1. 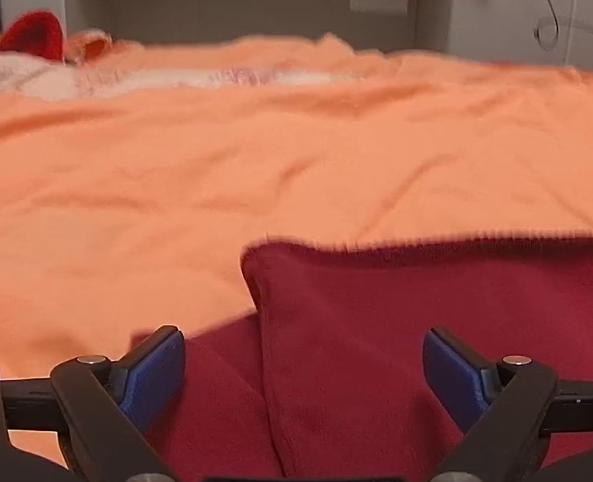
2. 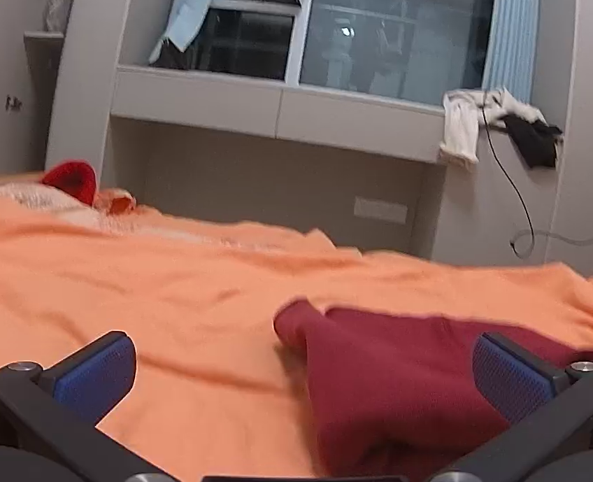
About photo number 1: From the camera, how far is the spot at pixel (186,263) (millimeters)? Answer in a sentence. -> The photo places the spot at pixel (186,263) at a depth of 304 millimeters.
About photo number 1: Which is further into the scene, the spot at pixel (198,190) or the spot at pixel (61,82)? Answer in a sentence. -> In terms of distance to the camera, between the spot at pixel (198,190) and the spot at pixel (61,82) the larger belongs to the spot at pixel (61,82).
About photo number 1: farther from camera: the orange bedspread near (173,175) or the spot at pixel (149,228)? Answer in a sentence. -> Measured from the camera, the farther of the orange bedspread near (173,175) and the spot at pixel (149,228) is the orange bedspread near (173,175).
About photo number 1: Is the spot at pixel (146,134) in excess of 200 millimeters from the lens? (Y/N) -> Y
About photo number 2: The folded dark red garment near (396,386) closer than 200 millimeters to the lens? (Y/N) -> N
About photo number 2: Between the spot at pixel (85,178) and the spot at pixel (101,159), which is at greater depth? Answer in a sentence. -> Measured from the camera, the farther of the spot at pixel (85,178) and the spot at pixel (101,159) is the spot at pixel (101,159).
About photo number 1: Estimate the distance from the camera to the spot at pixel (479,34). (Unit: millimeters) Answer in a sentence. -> The camera sees the spot at pixel (479,34) at a depth of 1665 millimeters.
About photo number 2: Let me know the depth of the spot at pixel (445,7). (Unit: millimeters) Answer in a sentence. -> The spot at pixel (445,7) appears at a camera distance of 2675 millimeters.
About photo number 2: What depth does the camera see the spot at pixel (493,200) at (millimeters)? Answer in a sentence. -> In camera coordinates, the spot at pixel (493,200) has a depth of 1951 millimeters.
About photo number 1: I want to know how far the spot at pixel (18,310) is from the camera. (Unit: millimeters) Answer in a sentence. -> The camera is separated from the spot at pixel (18,310) by 236 millimeters.
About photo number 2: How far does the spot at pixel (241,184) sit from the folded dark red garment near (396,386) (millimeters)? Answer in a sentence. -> The straight-line distance between the folded dark red garment near (396,386) and the spot at pixel (241,184) is 2284 millimeters.
